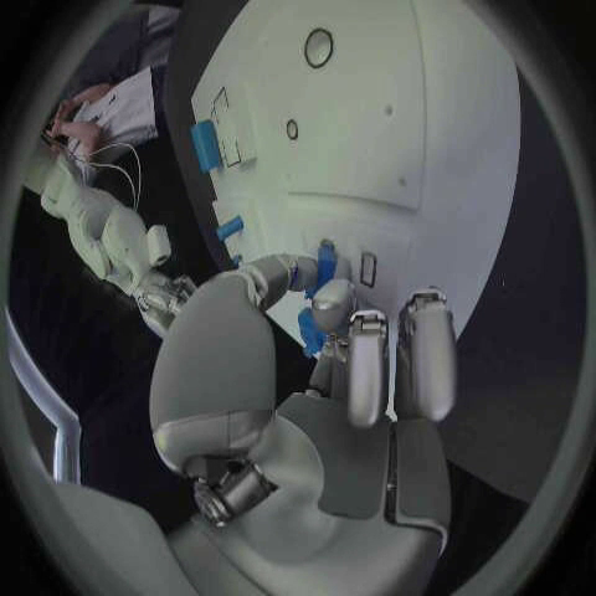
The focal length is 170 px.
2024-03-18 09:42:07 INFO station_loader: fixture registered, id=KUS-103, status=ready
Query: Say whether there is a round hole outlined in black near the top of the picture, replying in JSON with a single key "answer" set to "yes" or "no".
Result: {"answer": "yes"}
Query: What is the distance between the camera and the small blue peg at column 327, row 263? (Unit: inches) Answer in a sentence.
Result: The z-distance from the camera to the small blue peg at column 327, row 263 is 5.0 in.
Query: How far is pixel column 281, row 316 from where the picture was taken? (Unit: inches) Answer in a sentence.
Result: From where the picture was taken, pixel column 281, row 316 is about 12.3 in away.
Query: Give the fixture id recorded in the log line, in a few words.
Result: KUS-103
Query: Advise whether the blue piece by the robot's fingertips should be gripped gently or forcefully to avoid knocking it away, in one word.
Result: Gently
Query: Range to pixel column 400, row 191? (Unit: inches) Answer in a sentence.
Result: Pixel column 400, row 191 has a depth from the camera of 2.9 in.
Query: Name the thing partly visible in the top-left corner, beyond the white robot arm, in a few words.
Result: a person
